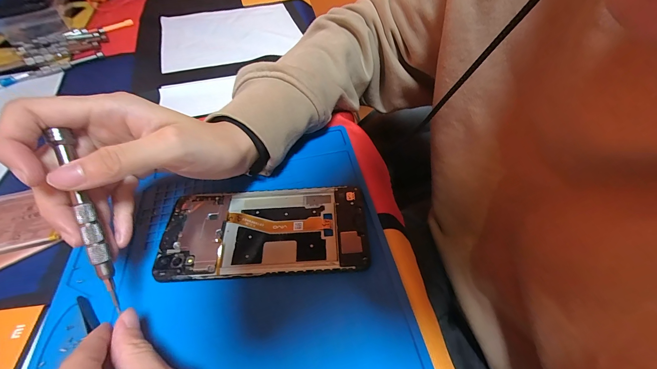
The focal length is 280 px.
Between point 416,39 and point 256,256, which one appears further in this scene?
point 416,39

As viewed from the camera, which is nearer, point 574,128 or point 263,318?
point 263,318

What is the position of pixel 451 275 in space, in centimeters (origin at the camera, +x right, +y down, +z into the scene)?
(15.8, 11.7, 36.4)

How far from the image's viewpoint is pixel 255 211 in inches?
8.82

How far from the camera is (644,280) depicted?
0.17m

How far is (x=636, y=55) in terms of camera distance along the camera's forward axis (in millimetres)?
165

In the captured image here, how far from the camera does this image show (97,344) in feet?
0.44

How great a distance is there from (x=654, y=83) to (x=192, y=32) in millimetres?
511

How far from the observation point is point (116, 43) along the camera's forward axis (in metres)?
0.43

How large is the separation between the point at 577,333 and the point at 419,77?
0.28m

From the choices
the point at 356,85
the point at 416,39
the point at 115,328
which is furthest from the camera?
the point at 356,85

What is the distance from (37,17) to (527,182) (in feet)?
2.31

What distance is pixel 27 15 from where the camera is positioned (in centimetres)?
42.6

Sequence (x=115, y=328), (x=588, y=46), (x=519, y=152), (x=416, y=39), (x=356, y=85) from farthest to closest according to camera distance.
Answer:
(x=356, y=85)
(x=416, y=39)
(x=519, y=152)
(x=588, y=46)
(x=115, y=328)

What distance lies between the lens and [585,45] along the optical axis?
0.19 metres

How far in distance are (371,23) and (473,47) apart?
0.372ft

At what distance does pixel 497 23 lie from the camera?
0.767 feet

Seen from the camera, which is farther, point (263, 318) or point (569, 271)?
point (569, 271)

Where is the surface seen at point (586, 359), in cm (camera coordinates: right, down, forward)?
(18.7, 12.7, 20.5)

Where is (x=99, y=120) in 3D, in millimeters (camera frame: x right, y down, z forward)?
(-123, -34, 152)

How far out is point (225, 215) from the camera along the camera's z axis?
0.722 ft

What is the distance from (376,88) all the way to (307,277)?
0.26 m

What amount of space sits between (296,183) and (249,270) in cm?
8.4
